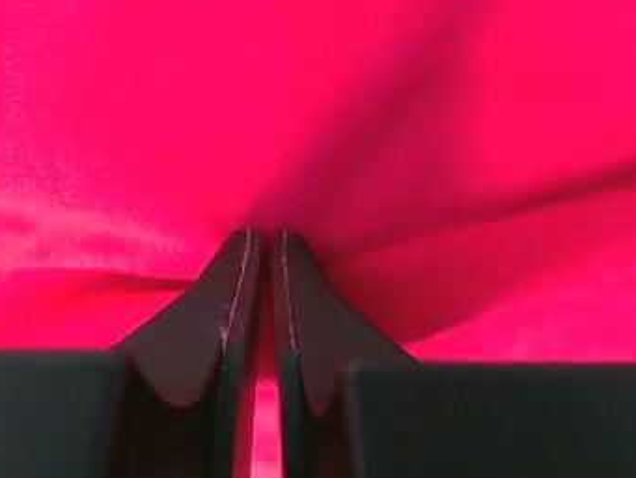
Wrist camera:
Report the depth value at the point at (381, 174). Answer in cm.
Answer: About 14cm from the camera.
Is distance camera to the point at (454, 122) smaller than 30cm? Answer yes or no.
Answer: yes
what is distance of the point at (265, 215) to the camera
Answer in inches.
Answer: Roughly 6in from the viewpoint.
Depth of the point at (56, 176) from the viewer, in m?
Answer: I'd estimate 0.14m.
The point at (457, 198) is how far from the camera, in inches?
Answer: Maybe 5in.
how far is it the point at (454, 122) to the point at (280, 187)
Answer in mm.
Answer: 35mm or so.
